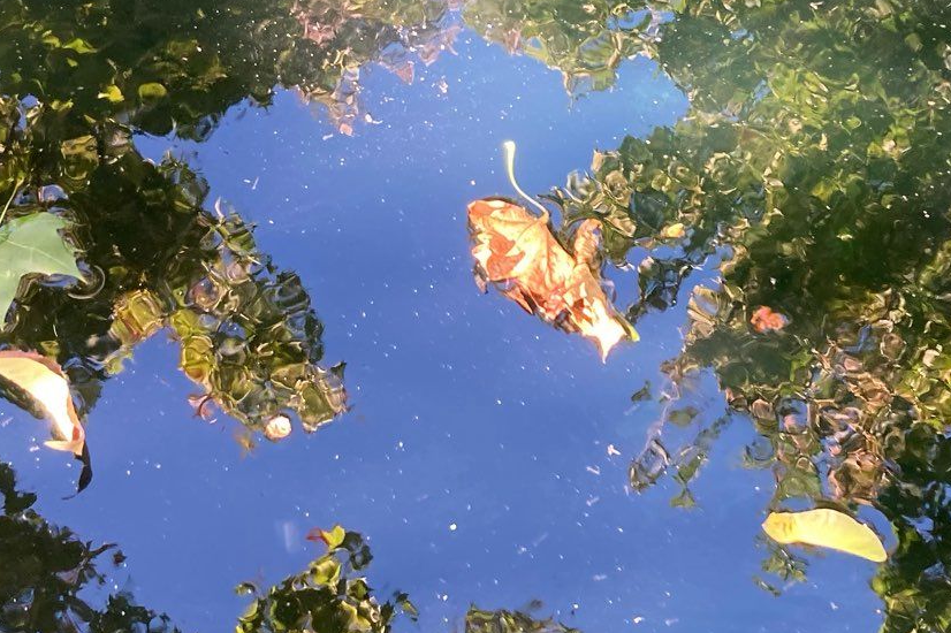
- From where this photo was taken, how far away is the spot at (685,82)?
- Around 729 mm.
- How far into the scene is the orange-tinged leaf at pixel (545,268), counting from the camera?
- Around 674 mm.
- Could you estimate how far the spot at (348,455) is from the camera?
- Around 641 mm.
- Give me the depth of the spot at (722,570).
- Around 620 mm.
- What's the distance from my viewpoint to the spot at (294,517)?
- Around 627 mm.
